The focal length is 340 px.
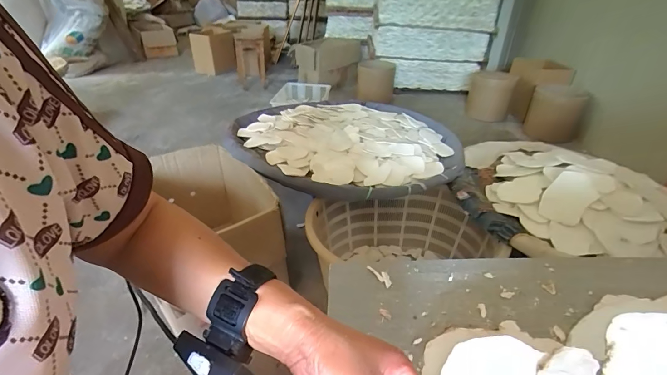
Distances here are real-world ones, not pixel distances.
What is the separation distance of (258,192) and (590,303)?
0.85 metres

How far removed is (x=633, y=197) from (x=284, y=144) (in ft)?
3.45

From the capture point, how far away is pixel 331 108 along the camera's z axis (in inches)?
65.24

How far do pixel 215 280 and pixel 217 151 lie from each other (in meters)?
1.03

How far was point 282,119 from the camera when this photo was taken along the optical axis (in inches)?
60.54

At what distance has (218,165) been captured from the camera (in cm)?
124.9

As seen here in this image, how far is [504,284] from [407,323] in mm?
147

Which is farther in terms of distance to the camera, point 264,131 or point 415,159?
point 264,131

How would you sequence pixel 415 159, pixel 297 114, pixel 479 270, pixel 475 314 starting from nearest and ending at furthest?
pixel 475 314, pixel 479 270, pixel 415 159, pixel 297 114

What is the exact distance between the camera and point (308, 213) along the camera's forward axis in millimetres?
1067

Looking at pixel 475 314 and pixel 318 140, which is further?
pixel 318 140

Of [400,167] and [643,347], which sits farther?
[400,167]

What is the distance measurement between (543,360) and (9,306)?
380 millimetres

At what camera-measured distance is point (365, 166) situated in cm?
115.4

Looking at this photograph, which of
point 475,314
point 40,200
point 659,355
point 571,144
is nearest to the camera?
point 40,200

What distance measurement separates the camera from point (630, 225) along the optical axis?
2.733ft

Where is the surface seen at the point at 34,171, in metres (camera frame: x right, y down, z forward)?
(-0.144, -0.008, 0.163)

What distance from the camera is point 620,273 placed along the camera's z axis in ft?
1.48

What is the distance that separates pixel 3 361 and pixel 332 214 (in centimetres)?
108.7

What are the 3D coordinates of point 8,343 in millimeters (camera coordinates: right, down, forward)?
(-137, 66, 143)

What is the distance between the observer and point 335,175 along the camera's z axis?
1.10 metres

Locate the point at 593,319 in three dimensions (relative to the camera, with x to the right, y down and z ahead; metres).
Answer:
(0.300, 0.153, 0.392)

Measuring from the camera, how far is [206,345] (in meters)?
0.28
